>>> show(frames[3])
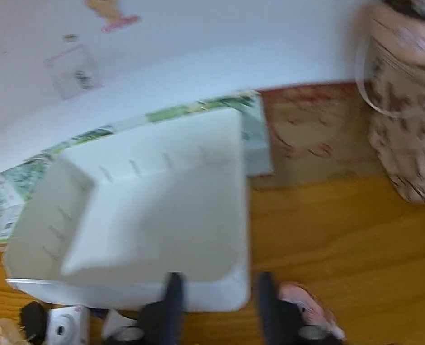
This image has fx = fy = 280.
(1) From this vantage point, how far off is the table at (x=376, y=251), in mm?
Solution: 257
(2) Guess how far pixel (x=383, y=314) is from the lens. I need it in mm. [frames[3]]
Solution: 206
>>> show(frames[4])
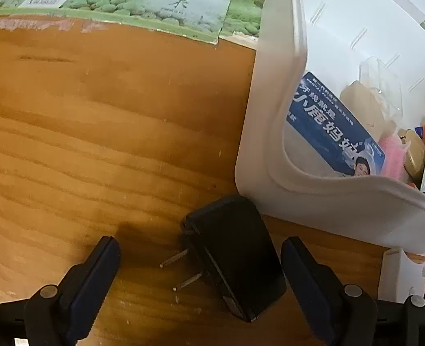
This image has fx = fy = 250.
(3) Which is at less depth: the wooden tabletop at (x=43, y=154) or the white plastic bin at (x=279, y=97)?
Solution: white plastic bin
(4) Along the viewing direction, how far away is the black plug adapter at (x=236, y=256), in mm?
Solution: 106
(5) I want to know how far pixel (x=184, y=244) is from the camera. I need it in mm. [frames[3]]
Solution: 332
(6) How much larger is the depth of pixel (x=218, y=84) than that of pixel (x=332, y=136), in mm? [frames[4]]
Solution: 38
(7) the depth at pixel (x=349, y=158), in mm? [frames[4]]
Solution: 129
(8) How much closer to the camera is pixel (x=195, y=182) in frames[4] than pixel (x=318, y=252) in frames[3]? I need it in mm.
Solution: 139
